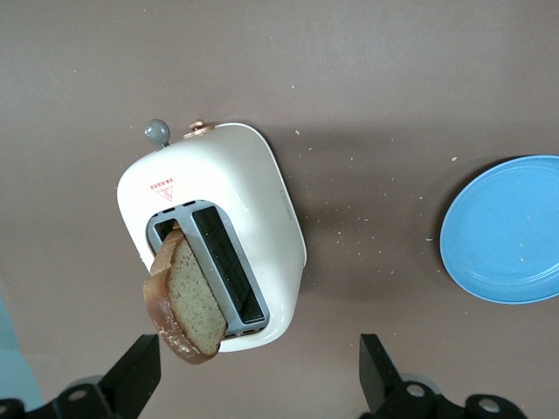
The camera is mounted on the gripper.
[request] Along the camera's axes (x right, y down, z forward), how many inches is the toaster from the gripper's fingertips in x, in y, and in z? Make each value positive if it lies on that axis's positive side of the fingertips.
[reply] (-1.9, -3.5, 5.2)
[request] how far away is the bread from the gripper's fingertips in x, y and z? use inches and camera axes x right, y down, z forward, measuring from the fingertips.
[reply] (-2.9, 0.7, 4.7)
